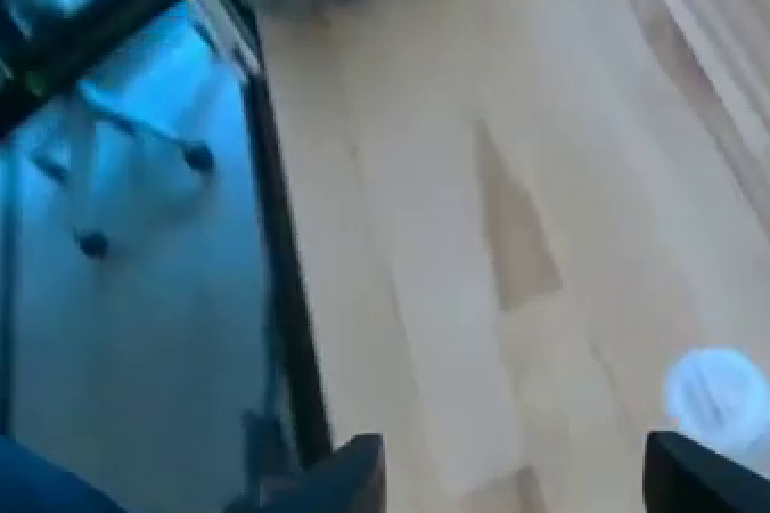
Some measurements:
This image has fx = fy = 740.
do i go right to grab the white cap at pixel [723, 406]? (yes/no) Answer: yes
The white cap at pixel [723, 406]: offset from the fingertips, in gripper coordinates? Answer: right: 7.1 cm, down: 4.4 cm, forward: 10.9 cm
